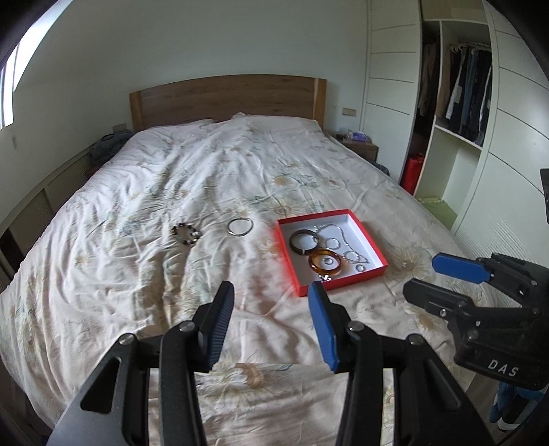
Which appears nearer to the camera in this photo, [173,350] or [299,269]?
[173,350]

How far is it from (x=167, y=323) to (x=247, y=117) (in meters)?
1.548

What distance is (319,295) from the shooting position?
0.339 feet

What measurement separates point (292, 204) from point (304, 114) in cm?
160.3

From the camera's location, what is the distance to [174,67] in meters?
1.321

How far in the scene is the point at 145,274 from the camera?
38.7cm

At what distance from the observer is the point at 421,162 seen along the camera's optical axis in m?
1.448

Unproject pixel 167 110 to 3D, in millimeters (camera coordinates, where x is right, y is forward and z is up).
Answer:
(-959, 1542, 1114)

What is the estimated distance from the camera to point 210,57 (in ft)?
4.433

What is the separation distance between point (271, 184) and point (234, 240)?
0.311 meters

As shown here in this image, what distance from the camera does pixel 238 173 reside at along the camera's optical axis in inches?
32.10

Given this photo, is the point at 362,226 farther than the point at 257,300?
Yes

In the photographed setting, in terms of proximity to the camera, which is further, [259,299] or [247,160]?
[247,160]

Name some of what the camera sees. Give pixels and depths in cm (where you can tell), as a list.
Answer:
- wooden headboard [226, 100]: 161.2 cm
- floral quilt [172, 172]: 86.4 cm
- silver bangle [240, 226]
- dark bangle [304, 242]
- nightstand [360, 146]: 178.0 cm
- amber bangle [325, 263]

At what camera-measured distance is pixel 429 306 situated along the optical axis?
0.335 ft

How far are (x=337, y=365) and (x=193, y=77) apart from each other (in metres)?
2.117

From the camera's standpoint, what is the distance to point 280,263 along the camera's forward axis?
1.523 ft

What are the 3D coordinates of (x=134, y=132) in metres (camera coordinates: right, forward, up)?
(-1.340, 1.570, 0.960)
